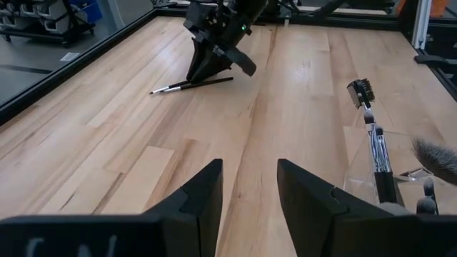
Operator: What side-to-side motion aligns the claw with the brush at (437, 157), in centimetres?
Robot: 11.5 to the right
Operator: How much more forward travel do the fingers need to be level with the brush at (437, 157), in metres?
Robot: 0.028
